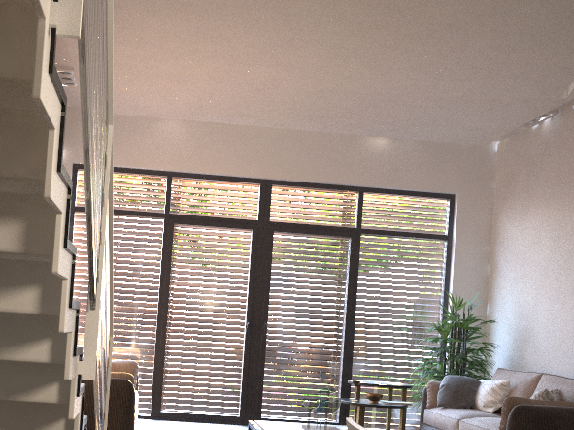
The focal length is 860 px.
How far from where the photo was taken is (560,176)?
29.4 ft

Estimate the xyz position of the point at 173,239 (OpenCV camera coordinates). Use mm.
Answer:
(-1338, 282, 10096)

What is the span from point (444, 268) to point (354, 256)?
1118mm

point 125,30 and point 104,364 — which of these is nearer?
point 104,364

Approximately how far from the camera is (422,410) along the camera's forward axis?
8.95 m

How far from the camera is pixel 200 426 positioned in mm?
9410

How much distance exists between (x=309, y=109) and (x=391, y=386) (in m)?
3.09

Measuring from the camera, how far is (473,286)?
10.4 metres

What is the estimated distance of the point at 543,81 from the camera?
7.75m

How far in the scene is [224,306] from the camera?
10.1 m

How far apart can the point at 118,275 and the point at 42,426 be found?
655 centimetres

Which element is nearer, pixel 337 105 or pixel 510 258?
pixel 337 105

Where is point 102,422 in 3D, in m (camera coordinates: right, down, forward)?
(-0.97, 1.09, 4.38)

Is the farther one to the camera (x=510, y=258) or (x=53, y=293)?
(x=510, y=258)

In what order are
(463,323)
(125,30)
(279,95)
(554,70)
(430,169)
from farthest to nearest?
(430,169), (463,323), (279,95), (554,70), (125,30)

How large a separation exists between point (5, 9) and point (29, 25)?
2.5 inches

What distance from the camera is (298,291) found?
33.6 ft

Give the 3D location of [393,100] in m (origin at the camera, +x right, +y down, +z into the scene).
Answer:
(1.01, -1.09, 8.57)

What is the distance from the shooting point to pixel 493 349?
33.1 feet

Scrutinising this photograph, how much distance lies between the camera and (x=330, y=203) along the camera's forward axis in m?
10.4

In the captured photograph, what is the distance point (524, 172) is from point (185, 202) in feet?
12.5

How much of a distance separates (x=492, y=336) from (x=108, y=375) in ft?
21.2

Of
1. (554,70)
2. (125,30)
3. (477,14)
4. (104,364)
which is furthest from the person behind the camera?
(554,70)
